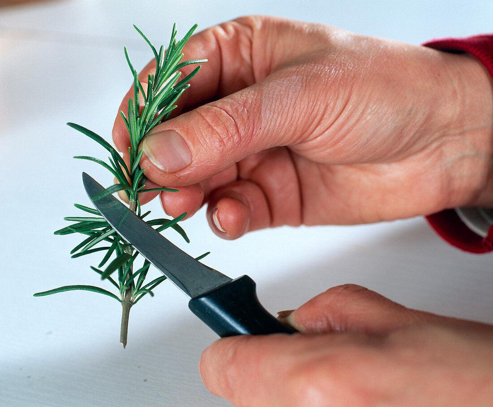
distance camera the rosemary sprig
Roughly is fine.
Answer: roughly 0.29 meters
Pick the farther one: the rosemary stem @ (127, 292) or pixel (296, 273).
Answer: pixel (296, 273)
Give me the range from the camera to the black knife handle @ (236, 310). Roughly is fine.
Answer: roughly 0.26 meters
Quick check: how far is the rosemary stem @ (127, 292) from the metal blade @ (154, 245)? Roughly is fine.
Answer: roughly 0.03 meters
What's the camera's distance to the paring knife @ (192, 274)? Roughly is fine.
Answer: roughly 0.26 meters
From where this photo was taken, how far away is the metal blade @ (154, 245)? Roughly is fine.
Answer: roughly 0.27 meters
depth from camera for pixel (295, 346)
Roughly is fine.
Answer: roughly 0.24 meters
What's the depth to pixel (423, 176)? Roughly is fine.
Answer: roughly 0.40 meters
